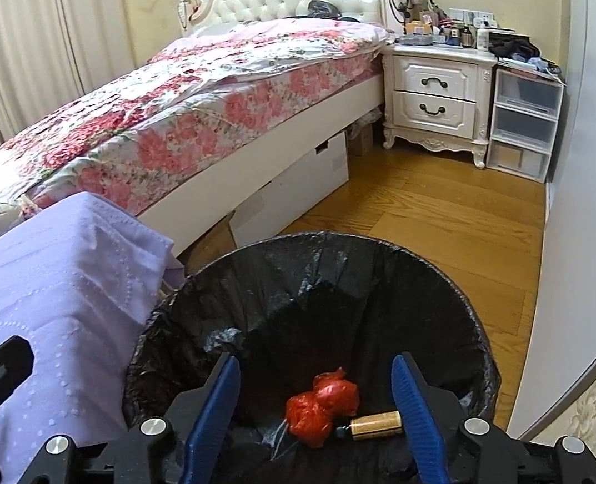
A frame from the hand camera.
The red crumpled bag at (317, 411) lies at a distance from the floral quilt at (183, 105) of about 29.1 in.
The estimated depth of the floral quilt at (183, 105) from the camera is 29.8 in.
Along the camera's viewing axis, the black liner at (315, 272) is 12.4 in out.
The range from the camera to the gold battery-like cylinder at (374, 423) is 10.9 in.
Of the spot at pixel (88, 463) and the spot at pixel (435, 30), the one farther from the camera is the spot at pixel (435, 30).
